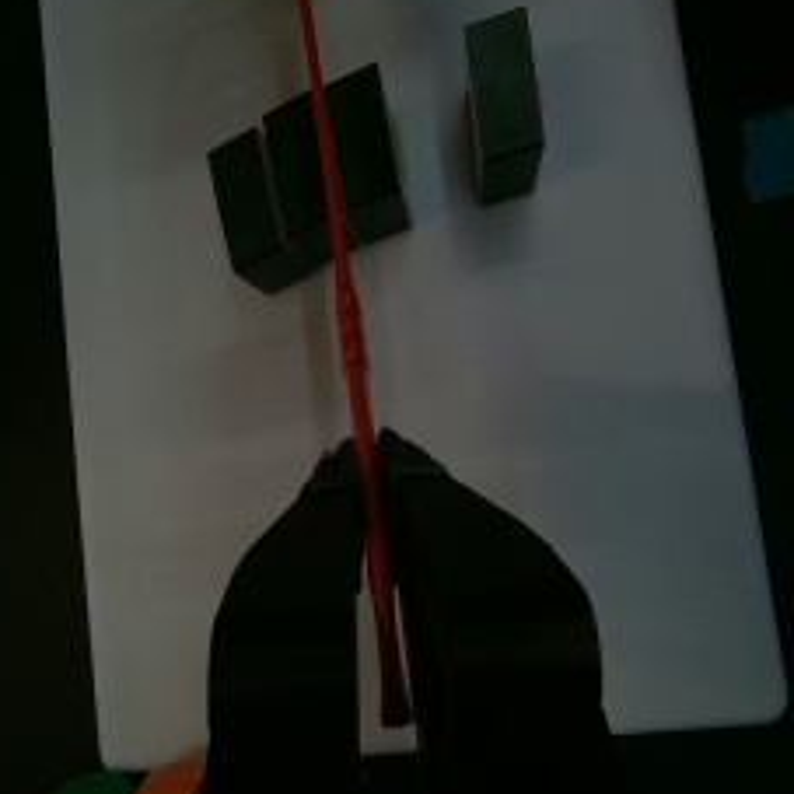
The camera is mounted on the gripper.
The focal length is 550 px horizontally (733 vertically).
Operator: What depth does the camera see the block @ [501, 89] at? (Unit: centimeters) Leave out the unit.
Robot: 16.9
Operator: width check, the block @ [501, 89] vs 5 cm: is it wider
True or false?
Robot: false
